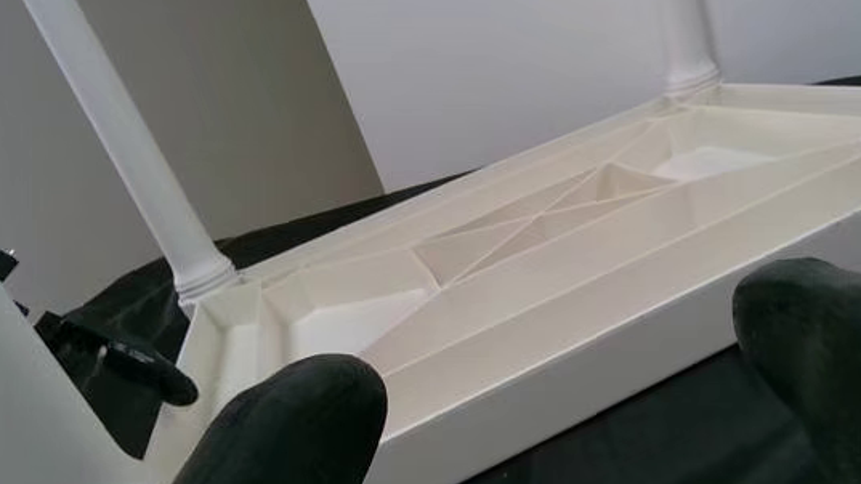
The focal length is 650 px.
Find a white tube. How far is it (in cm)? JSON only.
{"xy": [691, 68], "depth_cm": 54.7}
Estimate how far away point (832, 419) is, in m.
0.079
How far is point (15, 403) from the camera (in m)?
0.196
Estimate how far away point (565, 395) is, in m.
0.228
